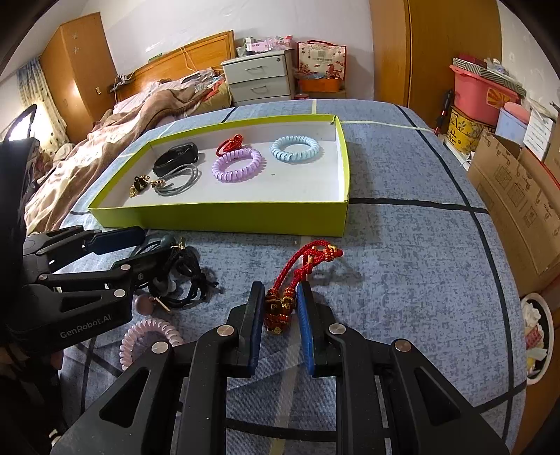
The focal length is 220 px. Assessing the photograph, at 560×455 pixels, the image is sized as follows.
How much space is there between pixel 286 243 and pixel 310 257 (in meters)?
0.030

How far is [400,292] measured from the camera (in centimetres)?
11.2

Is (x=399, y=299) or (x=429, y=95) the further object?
(x=429, y=95)

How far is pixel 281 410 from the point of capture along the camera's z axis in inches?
3.25

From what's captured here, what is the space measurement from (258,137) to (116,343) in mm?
257

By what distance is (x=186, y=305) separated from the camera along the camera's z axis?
129mm

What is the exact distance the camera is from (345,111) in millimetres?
289

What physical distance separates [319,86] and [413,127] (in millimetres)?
1333

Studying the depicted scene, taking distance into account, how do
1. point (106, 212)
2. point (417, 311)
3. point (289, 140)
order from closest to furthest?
1. point (417, 311)
2. point (106, 212)
3. point (289, 140)

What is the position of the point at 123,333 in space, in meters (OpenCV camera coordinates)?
(-0.115, 0.073, 0.116)

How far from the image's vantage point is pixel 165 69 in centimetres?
129.2

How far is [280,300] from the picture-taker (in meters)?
0.117

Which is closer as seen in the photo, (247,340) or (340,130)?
(247,340)

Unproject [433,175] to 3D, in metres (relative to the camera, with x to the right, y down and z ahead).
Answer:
(0.157, -0.061, 0.172)

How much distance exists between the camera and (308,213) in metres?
0.131

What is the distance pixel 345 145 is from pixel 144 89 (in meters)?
2.267

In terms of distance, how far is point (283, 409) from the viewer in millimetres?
83

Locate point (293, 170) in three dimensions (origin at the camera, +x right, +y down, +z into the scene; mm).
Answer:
(14, -62, 199)

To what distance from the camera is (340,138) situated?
0.608 feet

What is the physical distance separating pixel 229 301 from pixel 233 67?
139.0 centimetres

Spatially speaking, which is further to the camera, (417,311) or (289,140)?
(289,140)

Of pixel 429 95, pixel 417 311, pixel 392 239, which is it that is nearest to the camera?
pixel 417 311

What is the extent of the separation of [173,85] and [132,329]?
5.833 feet
